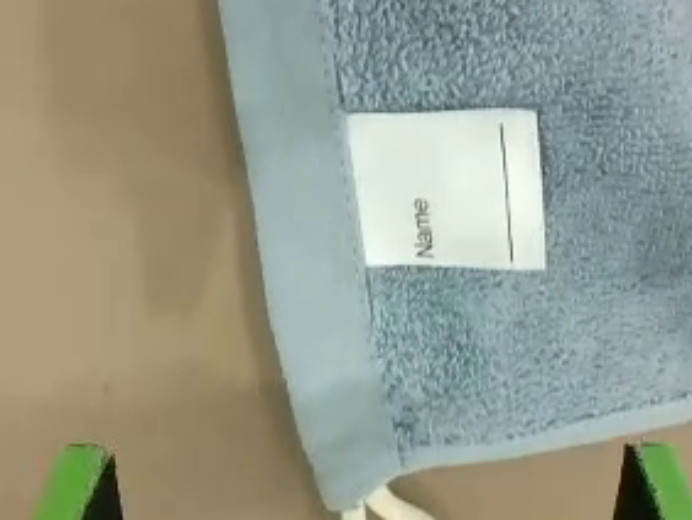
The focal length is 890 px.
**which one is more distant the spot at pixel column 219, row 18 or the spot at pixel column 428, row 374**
The spot at pixel column 428, row 374

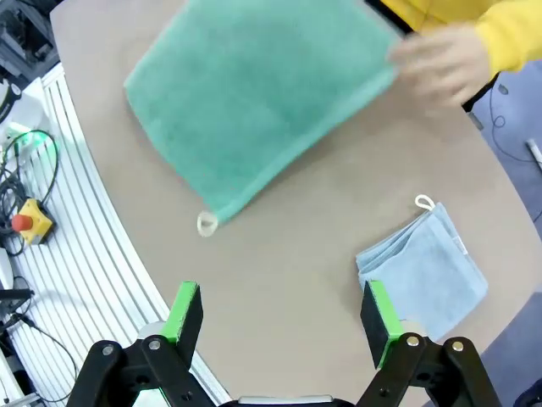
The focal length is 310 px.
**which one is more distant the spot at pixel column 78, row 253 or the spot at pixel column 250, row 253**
The spot at pixel column 78, row 253

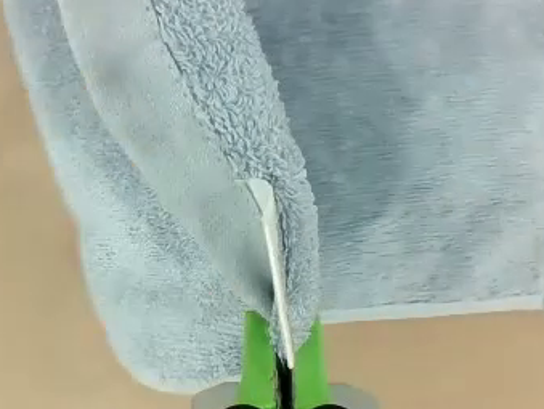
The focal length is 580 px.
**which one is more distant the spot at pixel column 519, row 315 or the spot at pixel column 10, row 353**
The spot at pixel column 10, row 353

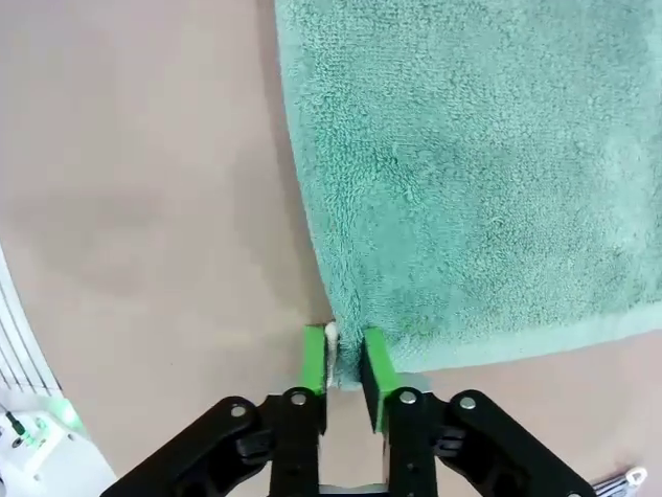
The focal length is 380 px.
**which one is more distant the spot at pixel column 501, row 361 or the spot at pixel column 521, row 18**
The spot at pixel column 501, row 361

